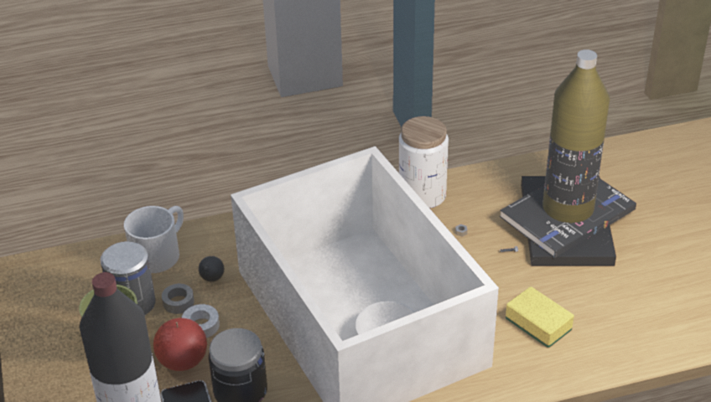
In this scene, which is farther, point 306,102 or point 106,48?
point 106,48

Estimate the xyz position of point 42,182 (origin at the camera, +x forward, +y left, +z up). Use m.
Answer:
(3.494, 0.894, 0.054)

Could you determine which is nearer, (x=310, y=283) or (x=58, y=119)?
(x=310, y=283)

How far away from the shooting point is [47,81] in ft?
12.72

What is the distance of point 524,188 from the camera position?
216.9 cm

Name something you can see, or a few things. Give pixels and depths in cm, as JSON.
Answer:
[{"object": "sponge", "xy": [539, 316], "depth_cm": 191.5}, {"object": "bottle", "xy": [576, 142], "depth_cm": 196.4}]

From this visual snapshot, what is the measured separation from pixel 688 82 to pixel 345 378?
2337mm

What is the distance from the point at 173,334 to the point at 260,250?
0.18 meters

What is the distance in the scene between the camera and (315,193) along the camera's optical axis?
2.01 m

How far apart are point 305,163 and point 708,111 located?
1.23 m

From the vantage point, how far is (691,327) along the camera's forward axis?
1.94 metres

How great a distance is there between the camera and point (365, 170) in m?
2.04

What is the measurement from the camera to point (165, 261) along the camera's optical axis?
2.05 meters

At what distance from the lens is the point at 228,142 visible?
3618 millimetres

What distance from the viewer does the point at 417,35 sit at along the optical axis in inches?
130.46

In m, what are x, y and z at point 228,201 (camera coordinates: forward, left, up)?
(3.414, 0.354, -0.001)

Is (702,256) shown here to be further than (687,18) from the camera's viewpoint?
No

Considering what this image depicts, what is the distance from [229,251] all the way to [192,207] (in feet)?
4.35
